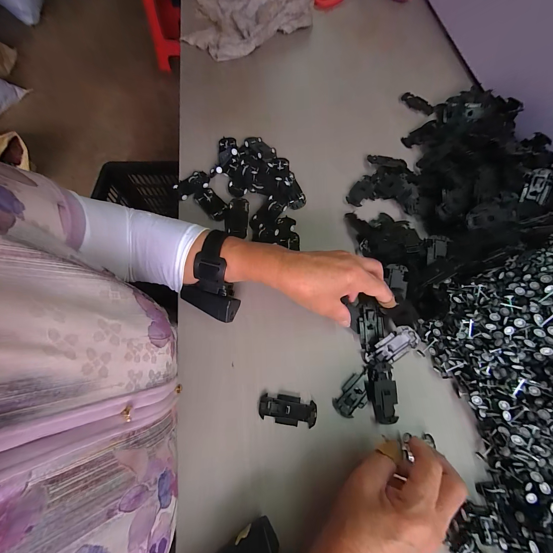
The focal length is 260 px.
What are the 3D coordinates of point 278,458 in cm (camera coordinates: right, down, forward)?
(0.2, 19.7, 28.3)

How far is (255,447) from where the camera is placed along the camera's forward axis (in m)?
0.286

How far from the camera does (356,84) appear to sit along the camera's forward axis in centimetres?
52.5

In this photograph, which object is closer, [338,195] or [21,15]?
[338,195]

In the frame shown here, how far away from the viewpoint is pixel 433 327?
32.0 cm

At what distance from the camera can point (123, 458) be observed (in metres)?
0.184

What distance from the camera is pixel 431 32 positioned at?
52.7 centimetres

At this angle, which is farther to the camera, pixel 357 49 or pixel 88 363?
pixel 357 49

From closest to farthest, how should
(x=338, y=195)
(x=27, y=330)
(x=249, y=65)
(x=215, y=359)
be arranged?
(x=27, y=330)
(x=215, y=359)
(x=338, y=195)
(x=249, y=65)

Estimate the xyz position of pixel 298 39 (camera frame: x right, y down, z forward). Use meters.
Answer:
(0.047, -0.502, 0.556)

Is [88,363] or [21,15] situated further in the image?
[21,15]

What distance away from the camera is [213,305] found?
0.312m

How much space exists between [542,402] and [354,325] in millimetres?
201

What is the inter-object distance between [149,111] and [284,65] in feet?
4.038

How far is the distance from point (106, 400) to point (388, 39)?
0.752 meters

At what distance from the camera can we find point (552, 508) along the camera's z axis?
24.3cm

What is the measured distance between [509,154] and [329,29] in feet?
1.528

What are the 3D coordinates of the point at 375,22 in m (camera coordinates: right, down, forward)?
(0.211, -0.540, 0.557)

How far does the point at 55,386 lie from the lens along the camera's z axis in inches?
6.22

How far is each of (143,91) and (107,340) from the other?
1792 millimetres

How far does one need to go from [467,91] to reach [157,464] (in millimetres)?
691

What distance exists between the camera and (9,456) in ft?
0.436

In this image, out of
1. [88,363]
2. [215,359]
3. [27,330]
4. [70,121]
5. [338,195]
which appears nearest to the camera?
[27,330]
